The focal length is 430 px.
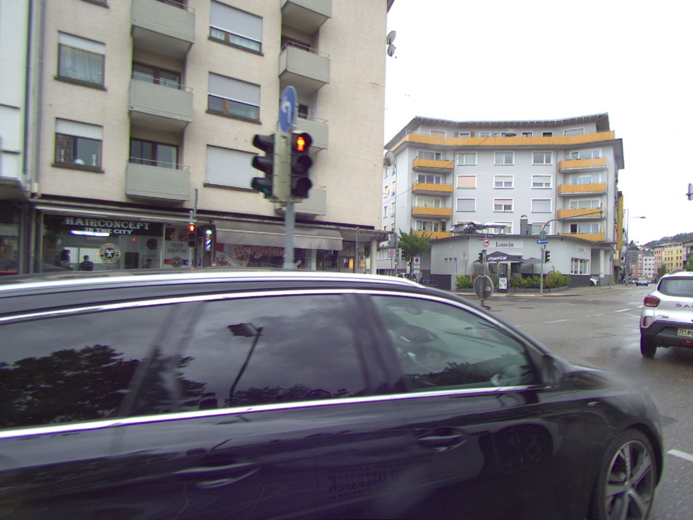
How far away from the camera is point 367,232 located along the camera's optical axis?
21.7 m

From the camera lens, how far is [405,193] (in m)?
51.9

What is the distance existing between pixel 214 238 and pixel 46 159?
6.05 metres

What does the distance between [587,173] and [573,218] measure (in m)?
5.31

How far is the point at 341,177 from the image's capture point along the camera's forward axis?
20.9 m

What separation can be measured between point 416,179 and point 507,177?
11435 millimetres

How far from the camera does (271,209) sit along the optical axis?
19069 mm

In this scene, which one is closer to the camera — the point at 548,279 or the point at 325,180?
the point at 325,180

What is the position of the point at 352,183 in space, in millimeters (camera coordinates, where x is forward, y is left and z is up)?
(21134, -329, 3601)

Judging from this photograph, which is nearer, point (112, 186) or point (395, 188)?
point (112, 186)

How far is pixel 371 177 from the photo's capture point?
2171cm

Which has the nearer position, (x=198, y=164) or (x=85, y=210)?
(x=85, y=210)

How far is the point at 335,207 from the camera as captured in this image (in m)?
20.7

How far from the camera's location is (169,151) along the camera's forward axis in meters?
18.1

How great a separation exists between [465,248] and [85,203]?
2873cm

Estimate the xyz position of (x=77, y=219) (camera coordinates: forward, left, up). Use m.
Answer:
(15.71, 9.48, 1.36)

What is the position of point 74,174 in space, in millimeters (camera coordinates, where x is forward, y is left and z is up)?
(15481, 9423, 2851)

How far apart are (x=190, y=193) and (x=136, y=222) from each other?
2240 millimetres

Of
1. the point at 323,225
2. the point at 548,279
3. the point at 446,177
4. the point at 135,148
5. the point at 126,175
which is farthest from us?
the point at 446,177

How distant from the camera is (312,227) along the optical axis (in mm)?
19616

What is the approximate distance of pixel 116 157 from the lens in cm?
1610

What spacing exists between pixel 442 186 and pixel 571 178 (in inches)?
712

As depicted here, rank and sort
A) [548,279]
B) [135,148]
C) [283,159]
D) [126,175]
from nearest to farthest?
[283,159], [126,175], [135,148], [548,279]
